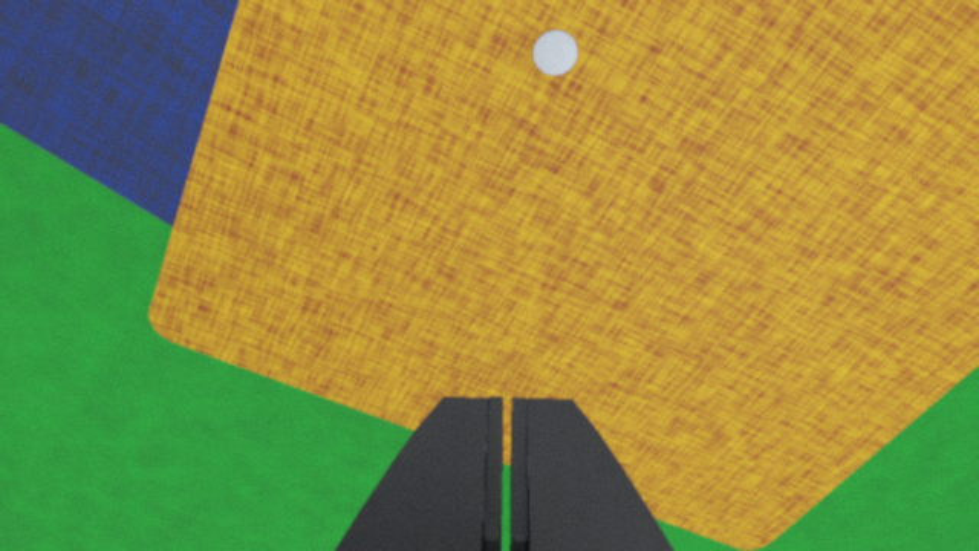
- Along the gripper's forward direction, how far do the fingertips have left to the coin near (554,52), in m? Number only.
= 0.251
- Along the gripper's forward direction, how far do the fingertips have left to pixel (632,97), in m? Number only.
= 0.254
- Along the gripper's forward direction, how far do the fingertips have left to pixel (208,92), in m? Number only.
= 0.254
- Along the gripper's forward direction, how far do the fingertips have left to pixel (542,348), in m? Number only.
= 0.254
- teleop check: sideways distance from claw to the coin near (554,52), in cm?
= 1.9 right
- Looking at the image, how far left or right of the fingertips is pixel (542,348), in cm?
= 2.1 right
